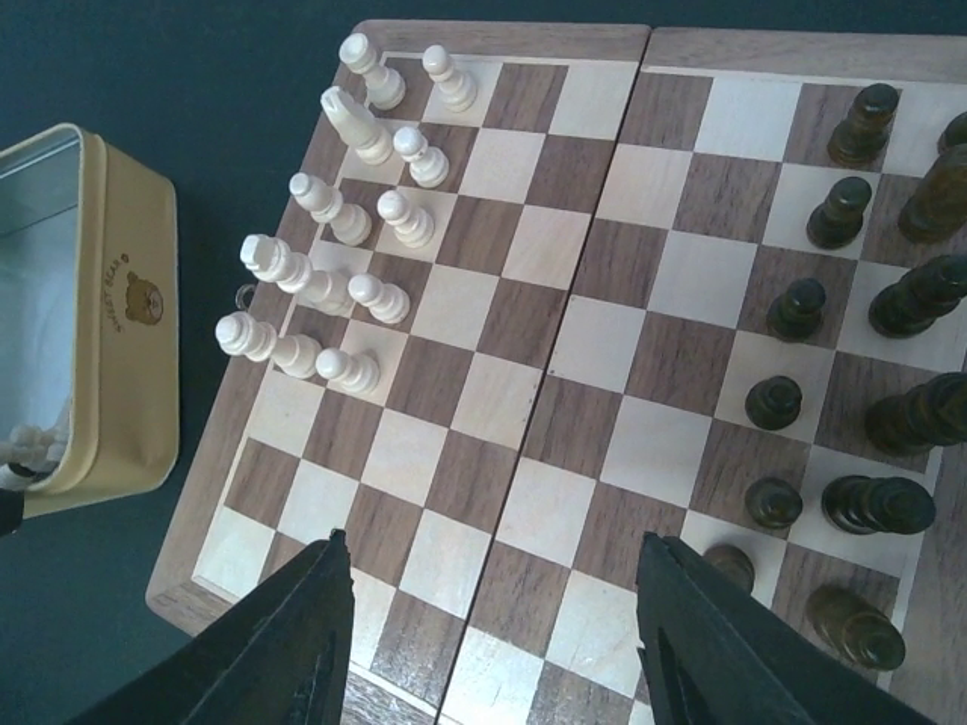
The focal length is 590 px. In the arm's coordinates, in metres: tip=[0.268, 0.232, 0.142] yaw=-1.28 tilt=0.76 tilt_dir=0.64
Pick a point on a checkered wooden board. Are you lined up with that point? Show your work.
Checkered wooden board: at (642, 444)
Going straight down, the gripper lands at: (595, 541)
Error right in the picture: about 0.018 m
Error up in the picture: about 0.031 m
Picture right, in the arm's axes = (cos(yaw), sin(yaw)) = (cos(-1.28), sin(-1.28)) = (0.287, -0.958)
Picture up, in the arm's axes = (-sin(yaw), cos(yaw)) = (0.958, 0.287)
Move = error right * picture right + error up * picture up = 0.018 * (0.287, -0.958) + 0.031 * (0.958, 0.287) = (0.035, -0.008) m
New position = tip + move = (0.268, 0.232) + (0.035, -0.008) = (0.303, 0.224) m
Distance to move = sqrt(0.035^2 + (-0.008)^2) = 0.036 m
Lined up (within 0.02 m)? 0.036 >= 0.02, so no
